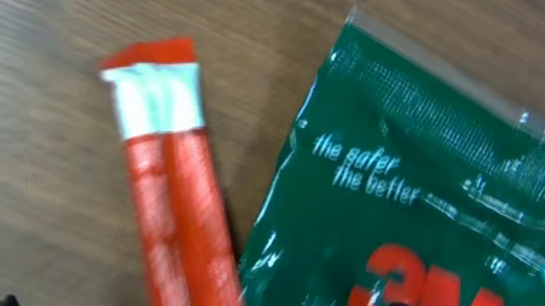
The range from the camera to the surface at (x=527, y=160) is 18.4 cm.
Between the surface at (x=303, y=165) and the surface at (x=510, y=104), the lens is nearest to the surface at (x=303, y=165).
In camera coordinates, the surface at (x=374, y=211) has a depth of 16.3 cm.
From the viewpoint of this photo, the surface at (x=130, y=208) is 14.8 cm away.
